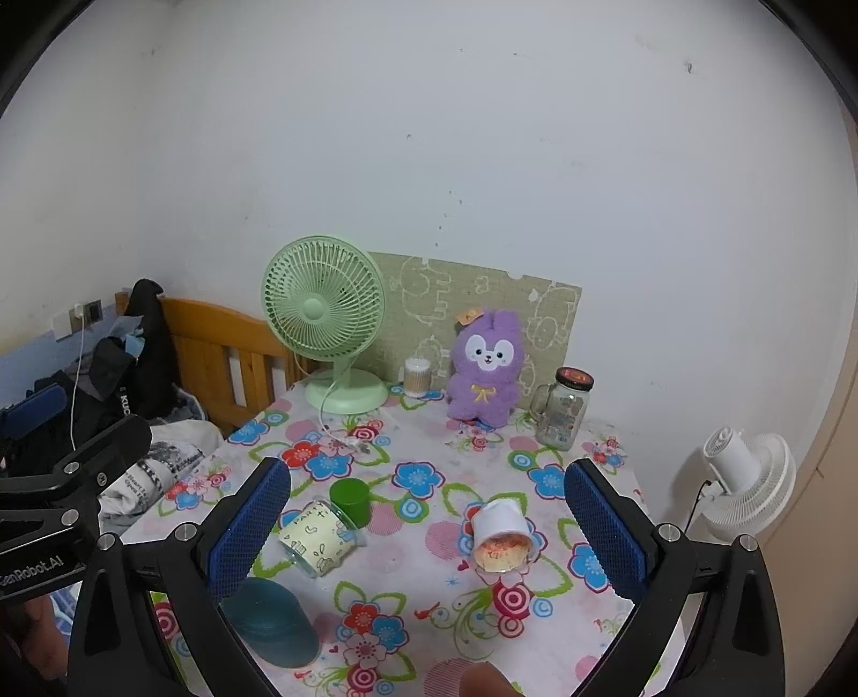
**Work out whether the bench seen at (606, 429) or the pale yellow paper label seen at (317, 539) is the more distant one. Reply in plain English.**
Of the bench seen at (606, 429) and the pale yellow paper label seen at (317, 539), the more distant from the viewpoint is the bench.

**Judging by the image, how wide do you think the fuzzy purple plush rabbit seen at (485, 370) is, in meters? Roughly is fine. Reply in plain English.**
The breadth of the fuzzy purple plush rabbit seen at (485, 370) is about 0.14 meters.

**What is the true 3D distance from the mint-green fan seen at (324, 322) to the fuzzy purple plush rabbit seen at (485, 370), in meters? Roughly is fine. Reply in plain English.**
Taking depth into account, the mint-green fan seen at (324, 322) and the fuzzy purple plush rabbit seen at (485, 370) are 0.29 meters apart.

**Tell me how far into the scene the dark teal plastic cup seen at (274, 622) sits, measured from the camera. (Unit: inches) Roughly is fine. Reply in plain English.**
The range from the camera to the dark teal plastic cup seen at (274, 622) is 6 inches.

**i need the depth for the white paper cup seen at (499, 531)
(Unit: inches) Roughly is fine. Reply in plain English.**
In camera coordinates, the white paper cup seen at (499, 531) has a depth of 12 inches.

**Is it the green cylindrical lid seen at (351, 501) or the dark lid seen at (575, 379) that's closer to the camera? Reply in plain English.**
From the camera's viewpoint, the closer of the green cylindrical lid seen at (351, 501) and the dark lid seen at (575, 379) is the green cylindrical lid.

